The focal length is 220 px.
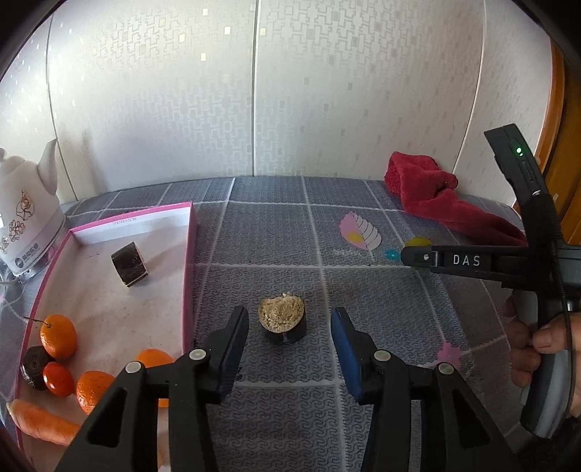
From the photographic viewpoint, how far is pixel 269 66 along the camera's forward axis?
0.218 m

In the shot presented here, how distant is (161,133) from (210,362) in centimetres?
33.2

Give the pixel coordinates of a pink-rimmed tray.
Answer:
(189, 272)

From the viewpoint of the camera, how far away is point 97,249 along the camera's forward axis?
0.199 m

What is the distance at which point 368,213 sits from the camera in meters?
0.275

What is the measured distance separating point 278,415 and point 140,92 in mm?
406

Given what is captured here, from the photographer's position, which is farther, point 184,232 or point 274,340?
point 184,232

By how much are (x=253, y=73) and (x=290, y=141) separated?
4.66 inches

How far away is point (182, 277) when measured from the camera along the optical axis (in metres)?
0.184

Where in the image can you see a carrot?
[40, 421]

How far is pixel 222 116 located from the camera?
262mm

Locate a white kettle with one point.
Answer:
[25,225]

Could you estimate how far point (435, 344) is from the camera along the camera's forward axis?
0.148 m

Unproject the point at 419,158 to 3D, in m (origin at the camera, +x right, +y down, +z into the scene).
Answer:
(0.214, -0.155, 0.297)

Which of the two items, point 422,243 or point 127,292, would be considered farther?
point 422,243

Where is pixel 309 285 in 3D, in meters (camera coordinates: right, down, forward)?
(0.018, 0.027, 0.189)

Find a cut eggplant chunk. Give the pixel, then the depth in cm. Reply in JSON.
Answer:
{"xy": [282, 320], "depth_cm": 14.0}

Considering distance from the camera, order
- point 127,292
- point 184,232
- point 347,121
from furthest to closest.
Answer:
point 347,121 > point 184,232 > point 127,292

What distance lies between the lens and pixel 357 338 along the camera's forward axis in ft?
0.286

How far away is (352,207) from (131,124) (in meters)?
0.357

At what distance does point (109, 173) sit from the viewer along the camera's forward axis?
28.1 centimetres
